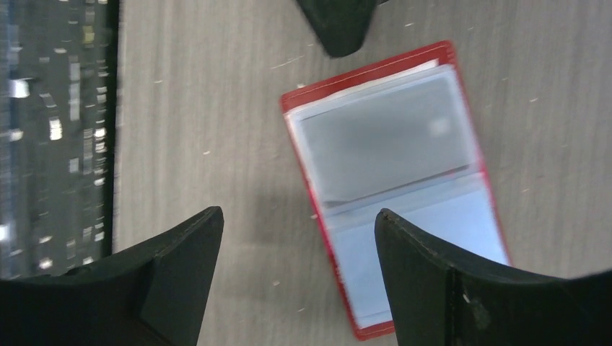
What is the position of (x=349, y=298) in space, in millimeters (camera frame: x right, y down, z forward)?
(30, 76, 195)

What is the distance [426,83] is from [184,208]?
16.6cm

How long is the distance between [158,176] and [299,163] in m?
0.089

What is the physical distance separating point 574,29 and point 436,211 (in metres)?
0.131

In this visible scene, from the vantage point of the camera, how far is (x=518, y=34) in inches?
7.06

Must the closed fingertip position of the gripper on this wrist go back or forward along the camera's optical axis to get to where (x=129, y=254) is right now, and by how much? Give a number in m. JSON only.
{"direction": "back", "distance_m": 0.060}

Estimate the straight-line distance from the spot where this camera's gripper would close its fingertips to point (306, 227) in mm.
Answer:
47

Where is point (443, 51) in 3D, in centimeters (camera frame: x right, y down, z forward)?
(8.2, -7.3, 18.1)

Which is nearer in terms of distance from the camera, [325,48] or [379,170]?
[325,48]

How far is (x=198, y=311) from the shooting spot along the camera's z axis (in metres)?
0.118

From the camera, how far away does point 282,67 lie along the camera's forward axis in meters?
0.188

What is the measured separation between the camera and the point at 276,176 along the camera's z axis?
192 mm

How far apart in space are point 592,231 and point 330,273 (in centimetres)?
15.9

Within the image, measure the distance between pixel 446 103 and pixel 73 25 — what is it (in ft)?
0.761

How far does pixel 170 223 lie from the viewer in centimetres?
19.8

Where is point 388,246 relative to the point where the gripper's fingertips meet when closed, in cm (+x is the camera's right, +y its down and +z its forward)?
(3.8, 1.0, -2.3)

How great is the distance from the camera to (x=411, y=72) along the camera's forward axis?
0.183 metres

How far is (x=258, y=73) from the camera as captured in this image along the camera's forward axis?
189 millimetres

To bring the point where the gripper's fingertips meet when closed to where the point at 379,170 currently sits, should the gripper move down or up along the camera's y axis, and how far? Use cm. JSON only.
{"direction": "up", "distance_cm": 2.2}

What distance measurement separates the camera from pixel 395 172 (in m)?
0.188

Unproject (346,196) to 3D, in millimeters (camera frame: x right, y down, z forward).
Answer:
(27, 12, 191)

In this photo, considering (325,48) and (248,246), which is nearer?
(325,48)

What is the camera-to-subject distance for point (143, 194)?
0.649ft

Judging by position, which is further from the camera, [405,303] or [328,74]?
[328,74]

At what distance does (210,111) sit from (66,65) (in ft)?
0.313
